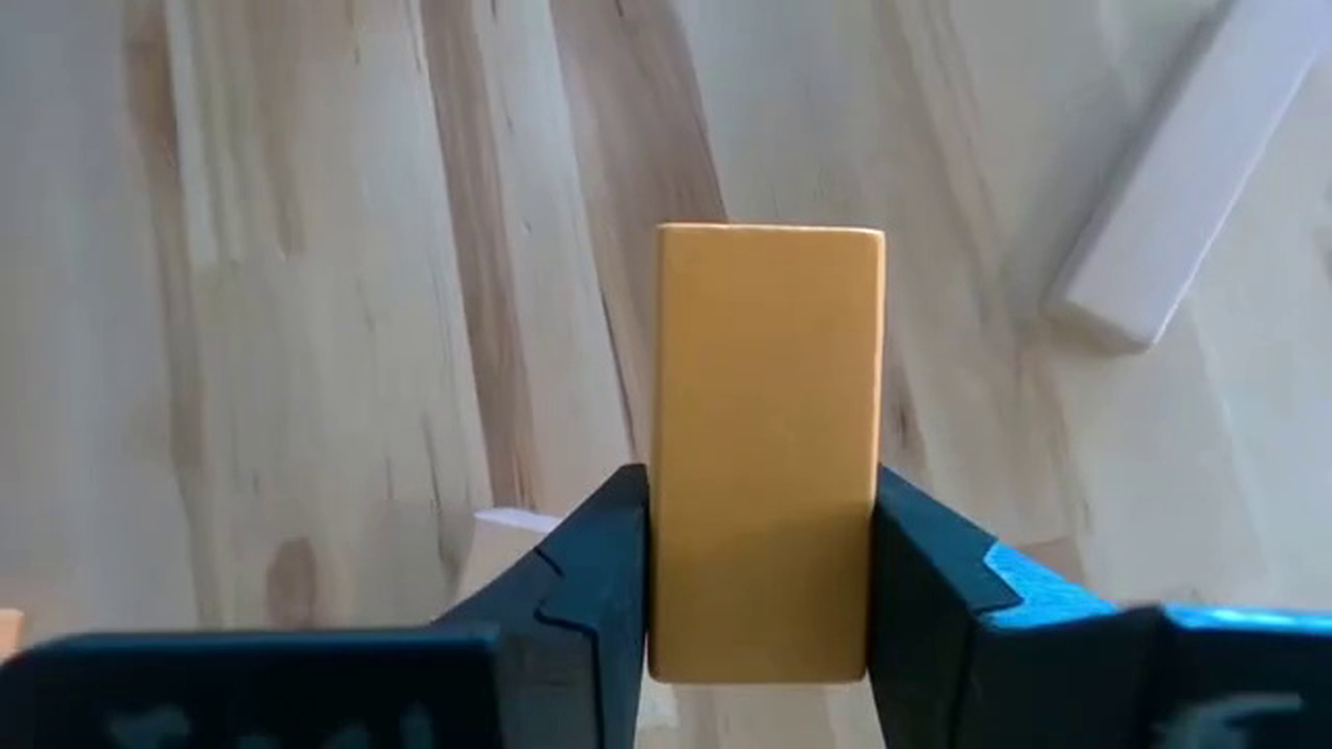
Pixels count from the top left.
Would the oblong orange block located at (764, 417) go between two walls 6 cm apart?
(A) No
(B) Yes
B
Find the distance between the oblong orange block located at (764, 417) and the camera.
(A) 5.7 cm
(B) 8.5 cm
B
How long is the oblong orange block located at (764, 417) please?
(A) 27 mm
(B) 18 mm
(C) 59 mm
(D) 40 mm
C
